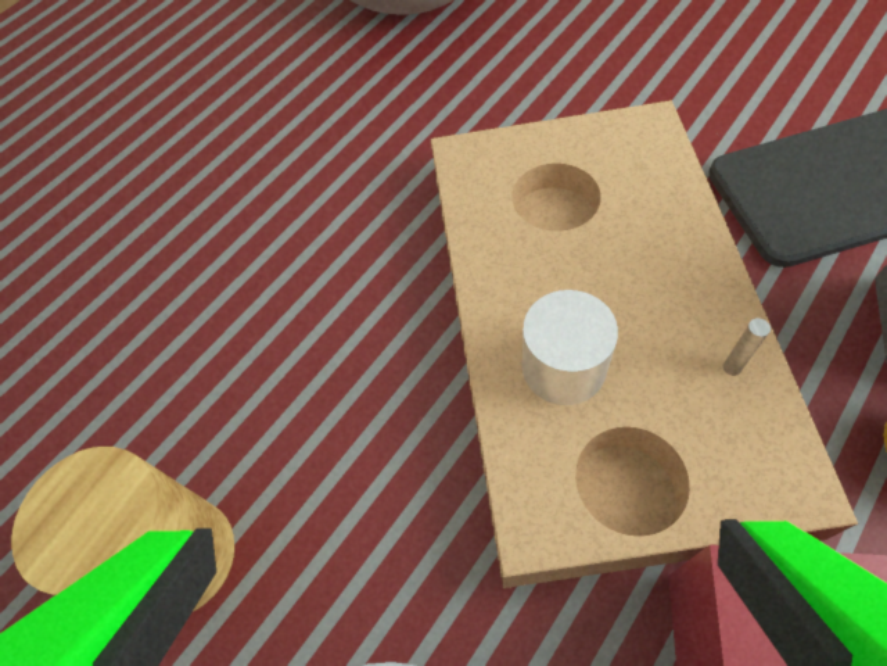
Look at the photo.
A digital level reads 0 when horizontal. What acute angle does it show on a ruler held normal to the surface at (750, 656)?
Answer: 90 degrees.
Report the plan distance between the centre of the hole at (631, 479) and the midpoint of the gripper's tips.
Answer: 74 mm.
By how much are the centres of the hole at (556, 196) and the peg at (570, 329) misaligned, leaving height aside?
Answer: 88 mm.
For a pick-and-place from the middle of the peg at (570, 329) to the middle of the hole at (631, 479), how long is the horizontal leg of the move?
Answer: 51 mm.
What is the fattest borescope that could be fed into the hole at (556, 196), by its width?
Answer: 41 mm.
